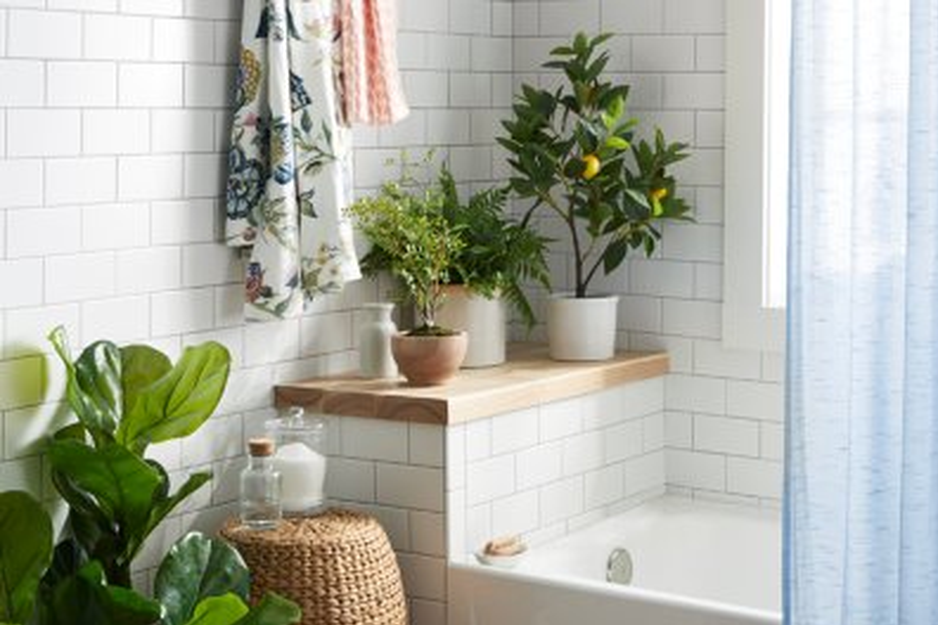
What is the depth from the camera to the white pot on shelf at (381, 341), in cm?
427.7
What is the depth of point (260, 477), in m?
3.88
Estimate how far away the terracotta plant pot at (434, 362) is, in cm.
414.5
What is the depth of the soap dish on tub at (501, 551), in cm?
407.0
